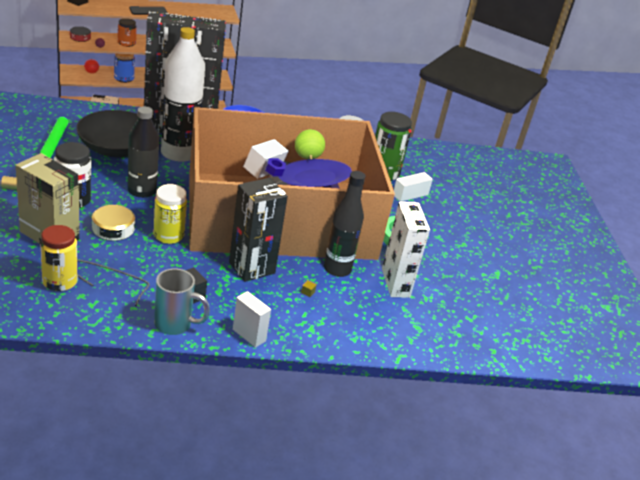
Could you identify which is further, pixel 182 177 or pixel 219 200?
pixel 182 177

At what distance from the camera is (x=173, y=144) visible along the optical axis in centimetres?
196.1

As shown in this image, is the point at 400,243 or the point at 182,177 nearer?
the point at 400,243

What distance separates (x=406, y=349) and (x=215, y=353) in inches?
14.20

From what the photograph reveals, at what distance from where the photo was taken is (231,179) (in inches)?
76.92

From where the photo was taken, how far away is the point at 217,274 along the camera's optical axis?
1.675 meters

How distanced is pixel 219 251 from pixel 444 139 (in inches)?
94.66

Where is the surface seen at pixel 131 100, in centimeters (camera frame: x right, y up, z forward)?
(-84.4, 62.5, 375.9)

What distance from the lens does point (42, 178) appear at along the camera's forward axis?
61.76 inches

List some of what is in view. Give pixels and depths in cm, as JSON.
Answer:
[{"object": "can", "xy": [113, 222], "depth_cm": 170.0}]

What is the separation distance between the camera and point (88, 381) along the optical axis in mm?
2421

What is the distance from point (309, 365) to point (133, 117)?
85.2 cm

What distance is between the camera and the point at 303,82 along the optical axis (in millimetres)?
4196

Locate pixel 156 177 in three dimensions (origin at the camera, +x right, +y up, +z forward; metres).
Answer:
(-0.359, 0.137, 1.843)

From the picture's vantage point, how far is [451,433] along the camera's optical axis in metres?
2.479

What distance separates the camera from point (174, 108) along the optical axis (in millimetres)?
1906

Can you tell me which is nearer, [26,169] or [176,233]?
[26,169]

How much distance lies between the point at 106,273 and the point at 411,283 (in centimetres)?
60.1
